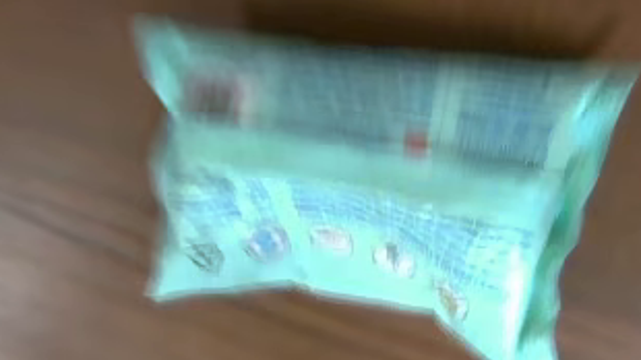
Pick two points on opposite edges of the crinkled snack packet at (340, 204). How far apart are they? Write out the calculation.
Physical size ≈ 11.3 cm
Edge pixels: (157, 187), (577, 228)
Size in the image = √((577 - 157)² + (228 - 187)²) = 422 px
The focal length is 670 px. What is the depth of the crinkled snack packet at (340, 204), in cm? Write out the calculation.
Distance from the camera = focal length × physical size / size in the image = 670 × 11.3 / 422 = 17.9 cm
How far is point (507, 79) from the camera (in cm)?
16.6
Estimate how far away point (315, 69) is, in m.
0.177
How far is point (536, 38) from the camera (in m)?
0.179
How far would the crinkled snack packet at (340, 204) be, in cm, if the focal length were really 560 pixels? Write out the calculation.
Distance from the camera = focal length × physical size / size in the image = 560 × 11.3 / 422 = 15.0 cm
